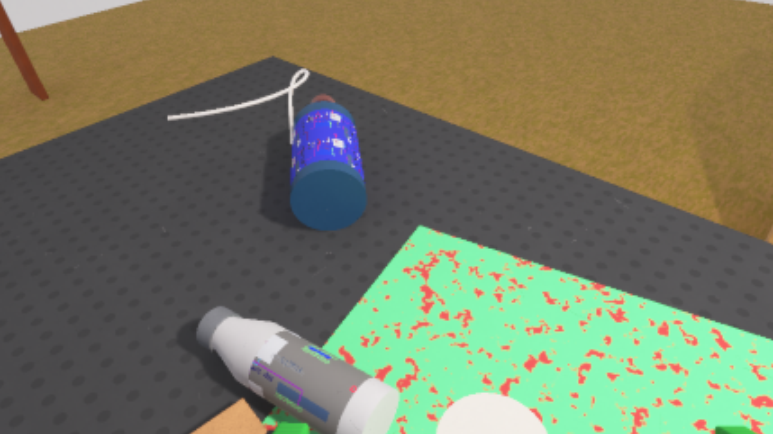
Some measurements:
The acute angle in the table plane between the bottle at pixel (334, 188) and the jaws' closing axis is 82 deg.
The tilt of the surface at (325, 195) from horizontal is 90 deg.
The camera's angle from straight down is 52 deg.
